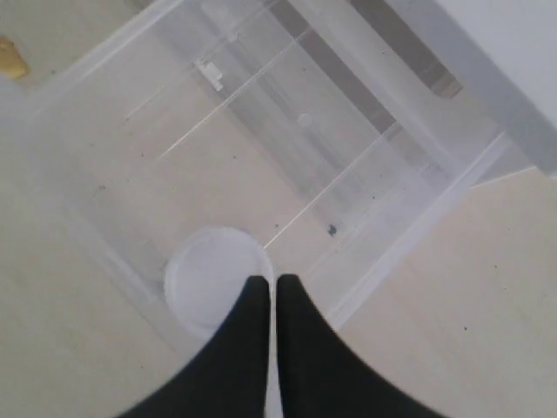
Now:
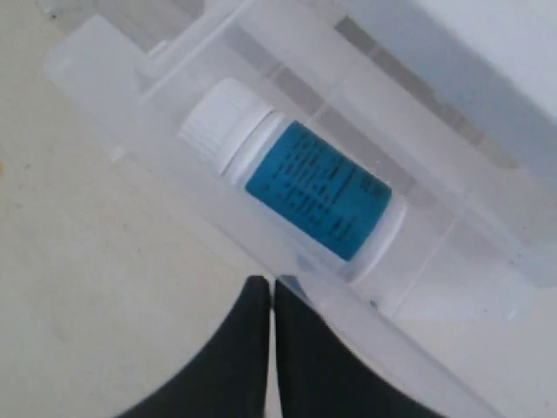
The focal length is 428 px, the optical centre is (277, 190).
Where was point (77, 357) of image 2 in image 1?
[80, 233]
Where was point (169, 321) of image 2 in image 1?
[161, 217]
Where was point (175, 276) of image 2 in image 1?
[170, 182]
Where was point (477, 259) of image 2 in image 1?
[412, 165]
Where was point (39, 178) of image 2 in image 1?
[63, 83]
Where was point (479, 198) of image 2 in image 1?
[418, 114]
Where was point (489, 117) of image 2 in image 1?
[419, 18]
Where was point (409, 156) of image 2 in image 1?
[373, 78]
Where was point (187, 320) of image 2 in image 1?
[176, 219]
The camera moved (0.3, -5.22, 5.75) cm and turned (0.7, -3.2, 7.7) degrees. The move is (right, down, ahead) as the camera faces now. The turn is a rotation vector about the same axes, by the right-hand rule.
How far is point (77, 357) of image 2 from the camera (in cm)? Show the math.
In image 1: (80, 233)
Lens distortion: small
With the camera's turn undone = (80, 233) rotated by (-0.7, 3.2, -7.7) degrees = (116, 261)
Shift in y = 261 − 357 = -96 px
Pixels from centre = 261 − 190 = 71 px
Depth = (focal length × move down − pixels from centre × move ahead) ÷ shift = (428 × (-5.22) − 71 × 5.75) ÷ (-96) = (-2234.16 − 408.25) ÷ (-96) = -2642.41 ÷ (-96) = 27.5 cm
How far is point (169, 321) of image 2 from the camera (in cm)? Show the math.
In image 1: (161, 217)
Lens distortion: small
With the camera's turn undone = (161, 217) rotated by (-0.7, 3.2, -7.7) degrees = (191, 235)
Shift in y = 235 − 321 = -86 px
Pixels from centre = 235 − 190 = 45 px
Depth = (focal length × move down − pixels from centre × move ahead) ÷ shift = (428 × (-5.22) − 45 × 5.75) ÷ (-86) = (-2234.16 − 258.75) ÷ (-86) = -2492.91 ÷ (-86) = 29.0 cm
